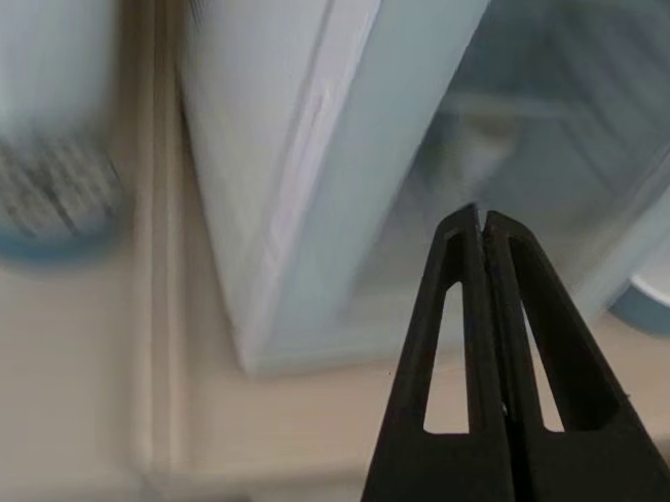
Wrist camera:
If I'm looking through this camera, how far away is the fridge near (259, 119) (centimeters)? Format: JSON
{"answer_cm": 47.9}
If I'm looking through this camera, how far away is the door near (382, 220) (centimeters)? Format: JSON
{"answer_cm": 45.0}
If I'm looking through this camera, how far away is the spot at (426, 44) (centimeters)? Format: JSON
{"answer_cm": 33.7}
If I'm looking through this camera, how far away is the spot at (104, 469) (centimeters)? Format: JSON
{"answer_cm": 50.4}
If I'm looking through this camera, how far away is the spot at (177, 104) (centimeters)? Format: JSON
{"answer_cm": 72.1}
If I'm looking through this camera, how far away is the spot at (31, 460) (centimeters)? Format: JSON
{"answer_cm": 49.6}
